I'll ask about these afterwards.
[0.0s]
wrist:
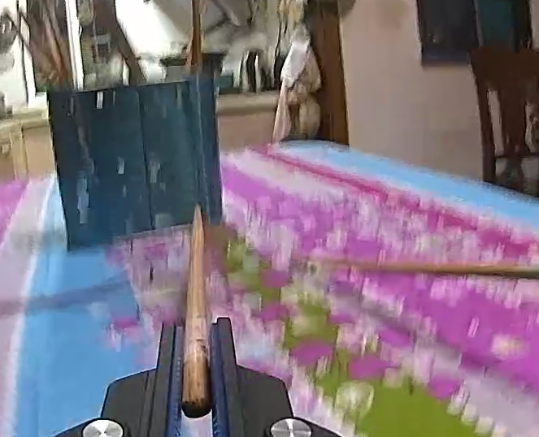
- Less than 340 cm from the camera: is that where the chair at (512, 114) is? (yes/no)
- yes
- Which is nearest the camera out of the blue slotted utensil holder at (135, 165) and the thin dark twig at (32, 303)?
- The thin dark twig is nearer.
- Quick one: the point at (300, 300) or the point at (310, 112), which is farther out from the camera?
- It would be the point at (310, 112).
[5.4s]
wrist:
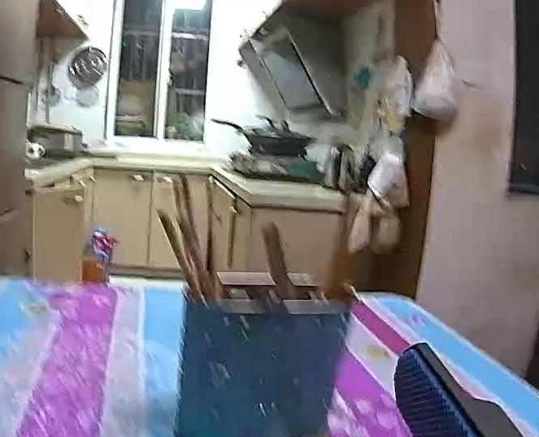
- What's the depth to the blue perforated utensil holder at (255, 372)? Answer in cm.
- About 39.9 cm from the camera.
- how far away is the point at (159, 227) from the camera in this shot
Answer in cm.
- Somewhere near 323.9 cm.
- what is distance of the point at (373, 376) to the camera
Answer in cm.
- It's about 58.6 cm away.
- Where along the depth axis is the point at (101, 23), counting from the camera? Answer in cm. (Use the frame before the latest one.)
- It's about 337.0 cm away.
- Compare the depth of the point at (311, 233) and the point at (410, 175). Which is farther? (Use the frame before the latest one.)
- Looks like the point at (410, 175).
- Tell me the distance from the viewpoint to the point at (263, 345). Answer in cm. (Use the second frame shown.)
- 39.4 cm from the camera.
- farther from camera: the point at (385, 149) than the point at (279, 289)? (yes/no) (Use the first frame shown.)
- yes
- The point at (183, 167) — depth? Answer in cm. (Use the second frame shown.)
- 320.6 cm, roughly.
